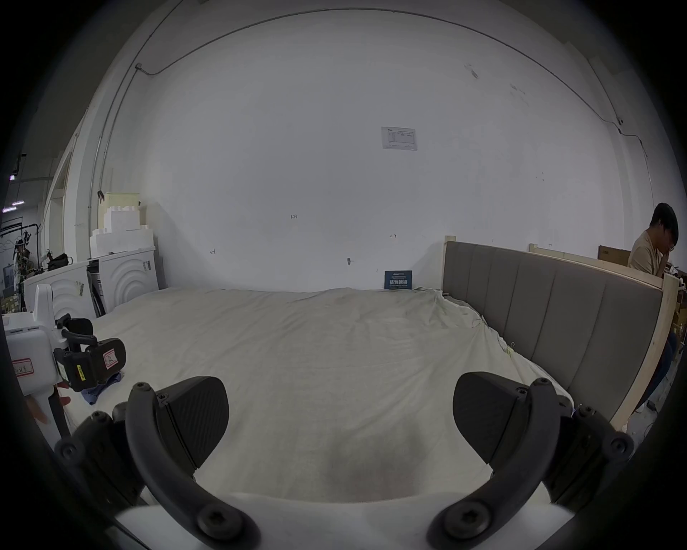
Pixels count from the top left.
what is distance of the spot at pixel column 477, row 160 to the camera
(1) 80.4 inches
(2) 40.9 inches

(2) 40.9 inches

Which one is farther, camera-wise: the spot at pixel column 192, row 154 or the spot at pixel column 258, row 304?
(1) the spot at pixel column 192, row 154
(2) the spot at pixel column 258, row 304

(1) the spot at pixel column 192, row 154

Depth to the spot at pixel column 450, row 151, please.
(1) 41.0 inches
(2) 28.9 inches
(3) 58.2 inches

(1) 41.0 inches

